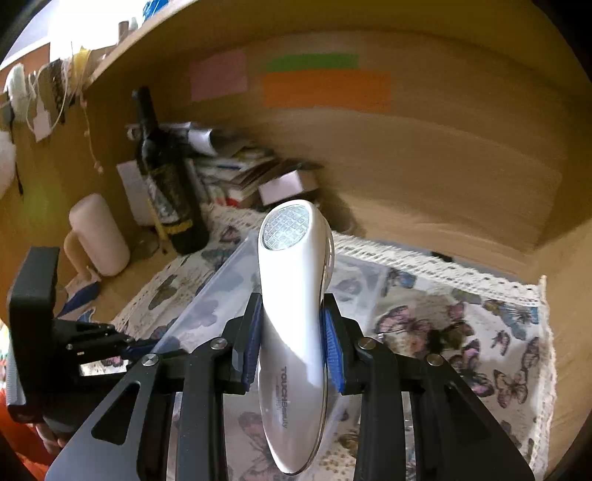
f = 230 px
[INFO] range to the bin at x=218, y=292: 11.7 in
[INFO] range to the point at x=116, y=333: 6.1 in
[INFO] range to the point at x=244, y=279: 12.4 in
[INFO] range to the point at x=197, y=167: 12.9 in
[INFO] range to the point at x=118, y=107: 11.5 in
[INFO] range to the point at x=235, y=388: 2.5 in
